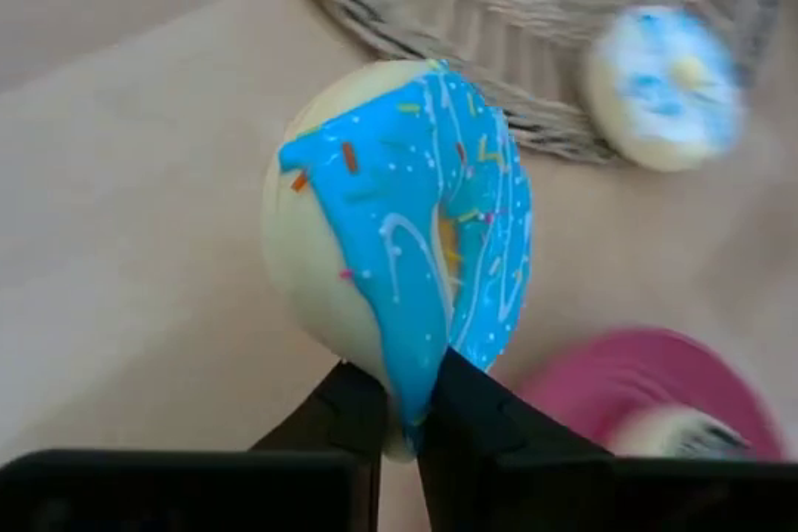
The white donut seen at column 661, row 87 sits 8.8 inches from the camera.
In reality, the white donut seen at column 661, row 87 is 3.3 inches wide.
